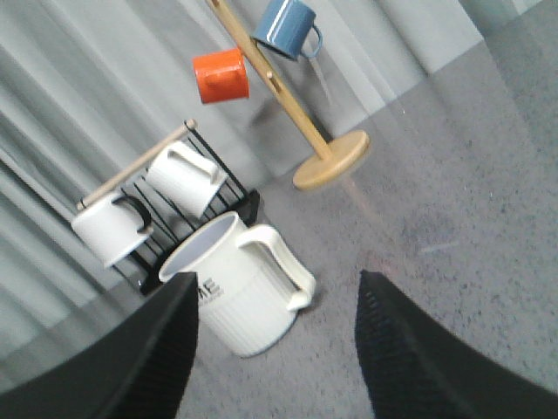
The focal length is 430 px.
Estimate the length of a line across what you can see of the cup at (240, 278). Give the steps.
Actual size ≈ 12.1 cm
Edges: (195, 232), (289, 327)
Size in the image = √((289 − 195)² + (327 − 232)²) = 134 px
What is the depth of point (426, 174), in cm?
43.2
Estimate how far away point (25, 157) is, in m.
0.85
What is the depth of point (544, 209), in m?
0.28
